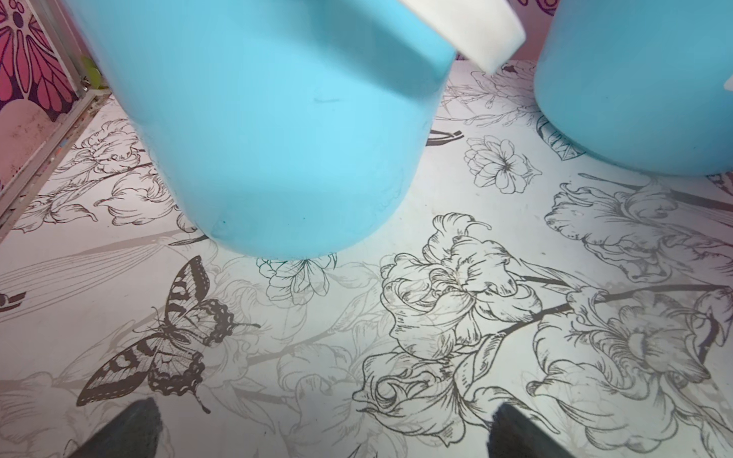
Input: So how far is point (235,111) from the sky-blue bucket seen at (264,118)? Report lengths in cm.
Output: Best guess: 1.0 cm.
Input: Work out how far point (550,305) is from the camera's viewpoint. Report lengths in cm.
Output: The depth is 21.0 cm.
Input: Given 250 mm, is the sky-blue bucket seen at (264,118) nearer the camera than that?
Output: yes
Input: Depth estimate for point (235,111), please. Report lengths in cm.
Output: Its depth is about 11.3 cm.
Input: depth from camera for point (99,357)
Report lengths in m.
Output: That's 0.162 m.
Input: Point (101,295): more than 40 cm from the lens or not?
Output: no
